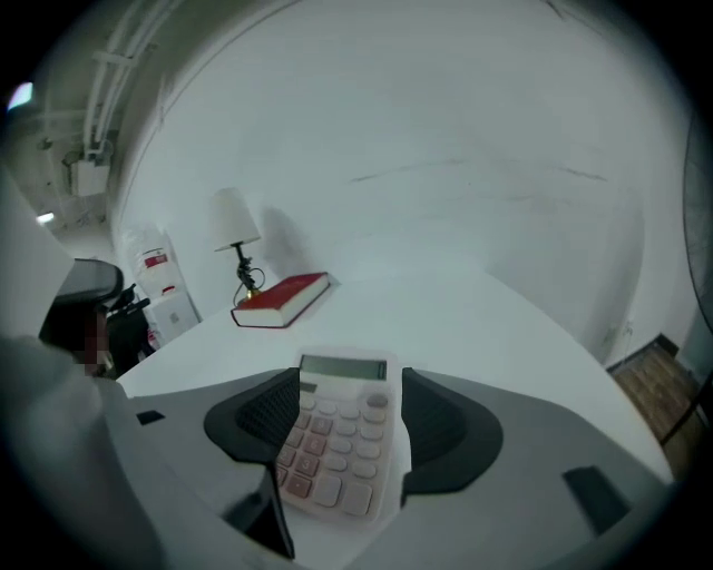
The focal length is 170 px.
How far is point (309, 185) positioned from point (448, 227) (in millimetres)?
442

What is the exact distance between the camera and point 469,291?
340mm

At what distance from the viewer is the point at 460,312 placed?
0.275m

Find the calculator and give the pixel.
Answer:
(340,440)

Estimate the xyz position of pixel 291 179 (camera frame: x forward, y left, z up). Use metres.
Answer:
(0.483, 0.207, 0.353)

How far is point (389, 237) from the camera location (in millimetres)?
480

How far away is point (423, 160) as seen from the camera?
1.248 feet

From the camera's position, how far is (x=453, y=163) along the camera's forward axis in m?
0.361

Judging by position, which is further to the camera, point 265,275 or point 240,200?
point 265,275

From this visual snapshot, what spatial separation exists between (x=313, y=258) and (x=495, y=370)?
0.548m

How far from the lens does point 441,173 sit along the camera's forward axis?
38.0cm

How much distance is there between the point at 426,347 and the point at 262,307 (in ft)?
1.118

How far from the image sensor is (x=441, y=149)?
1.166 feet

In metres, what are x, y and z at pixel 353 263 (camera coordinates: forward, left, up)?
(0.535, 0.001, 0.074)

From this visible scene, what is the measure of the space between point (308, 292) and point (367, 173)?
0.378m

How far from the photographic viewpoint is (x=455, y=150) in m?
0.347

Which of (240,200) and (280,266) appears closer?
(240,200)
